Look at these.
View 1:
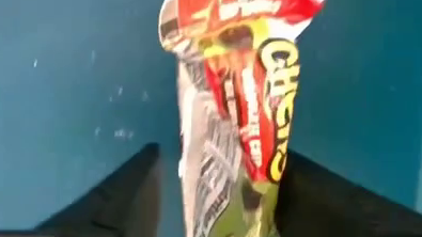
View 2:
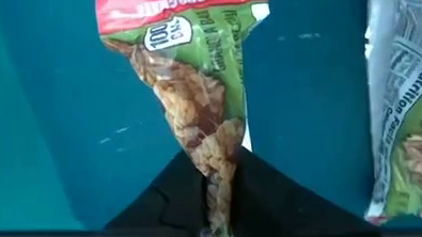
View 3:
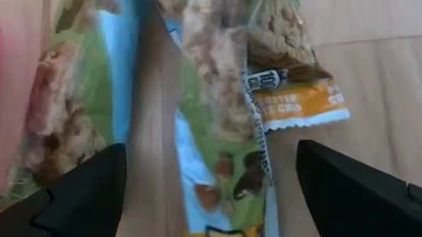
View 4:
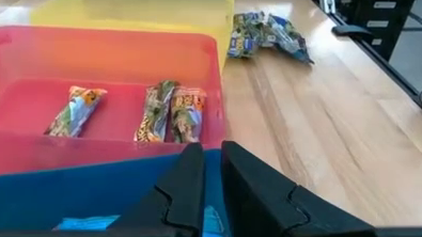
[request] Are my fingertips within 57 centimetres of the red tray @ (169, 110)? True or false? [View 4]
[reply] True.
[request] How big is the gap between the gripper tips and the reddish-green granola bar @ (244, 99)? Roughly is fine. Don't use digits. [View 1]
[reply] Four centimetres.
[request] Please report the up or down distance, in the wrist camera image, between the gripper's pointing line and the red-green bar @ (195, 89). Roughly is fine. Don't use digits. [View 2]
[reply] Up by three centimetres.
